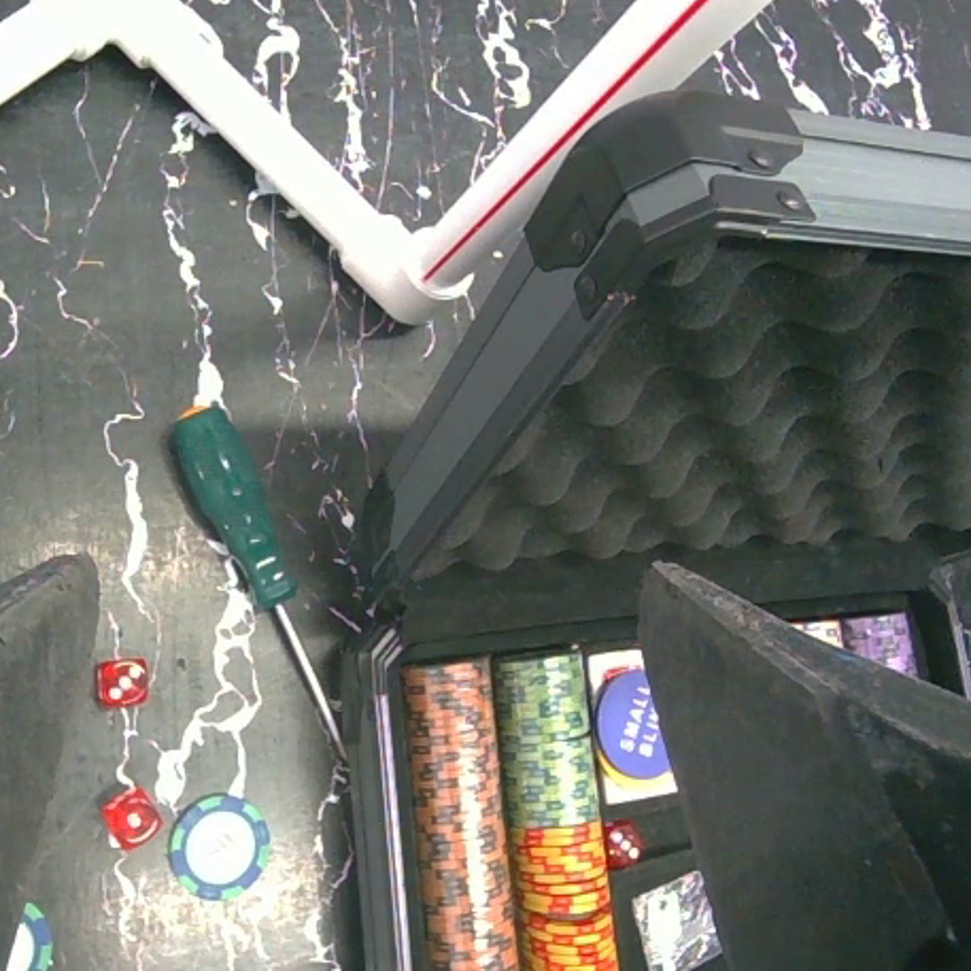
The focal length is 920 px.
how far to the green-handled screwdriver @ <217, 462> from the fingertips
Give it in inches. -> 9 inches
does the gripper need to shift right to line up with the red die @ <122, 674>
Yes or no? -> no
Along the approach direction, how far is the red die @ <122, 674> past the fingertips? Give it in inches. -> 3 inches
